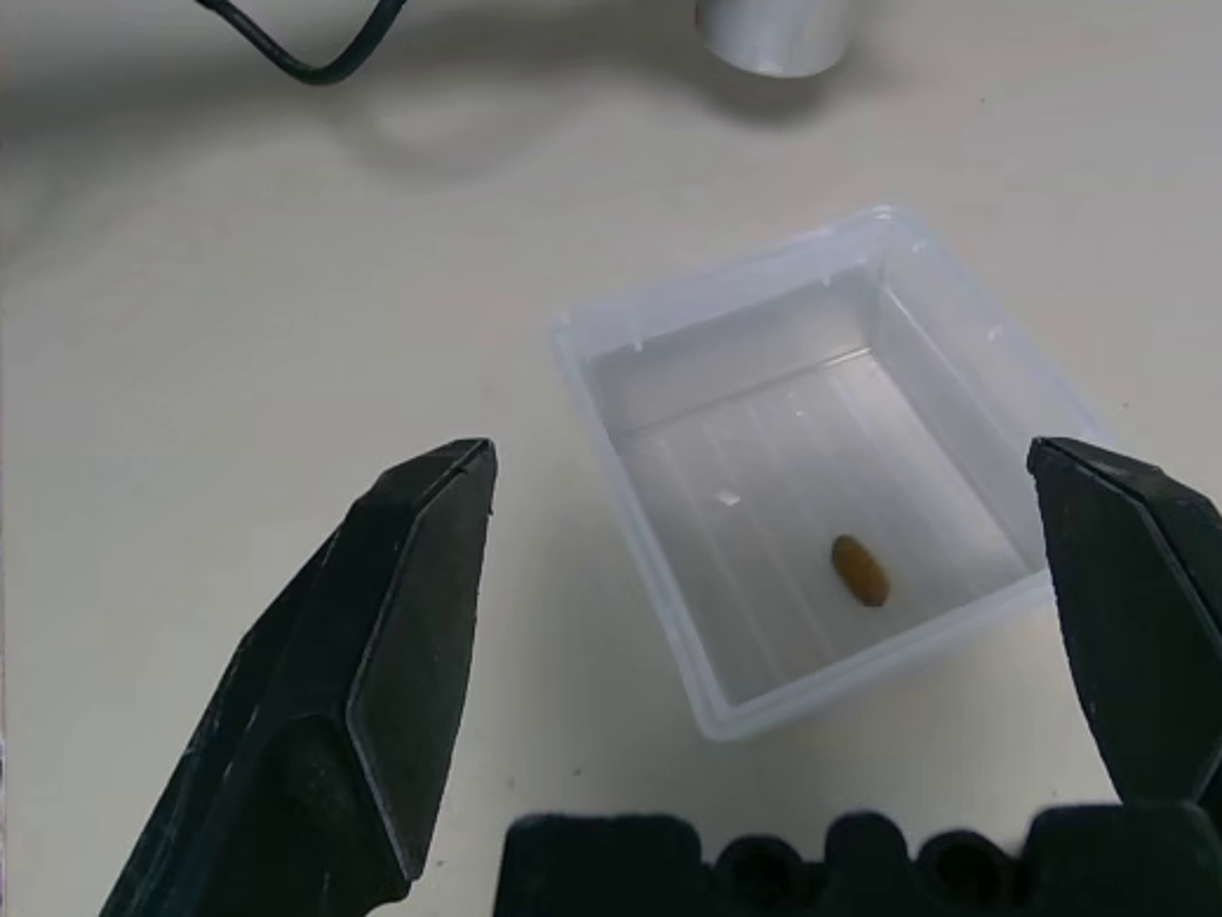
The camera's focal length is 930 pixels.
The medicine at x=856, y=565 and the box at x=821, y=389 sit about 6.2 cm from each other.
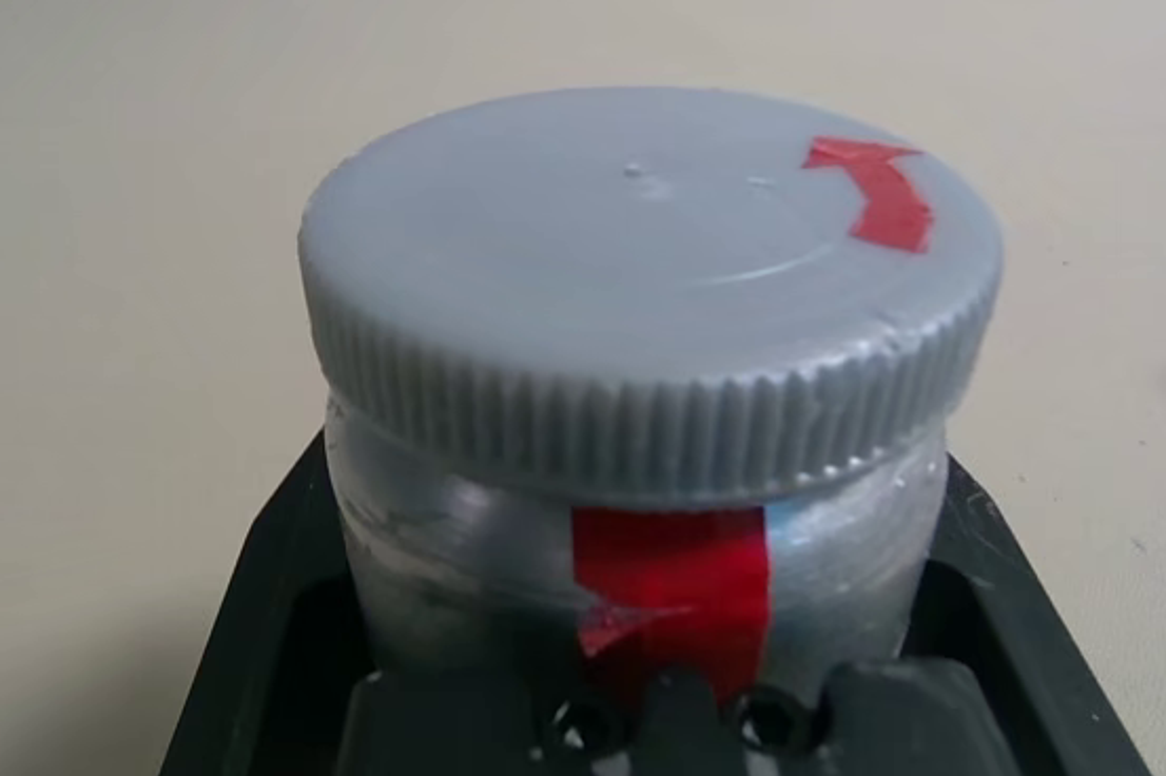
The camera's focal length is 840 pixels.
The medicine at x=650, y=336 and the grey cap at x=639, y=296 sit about 0.5 cm from each other.
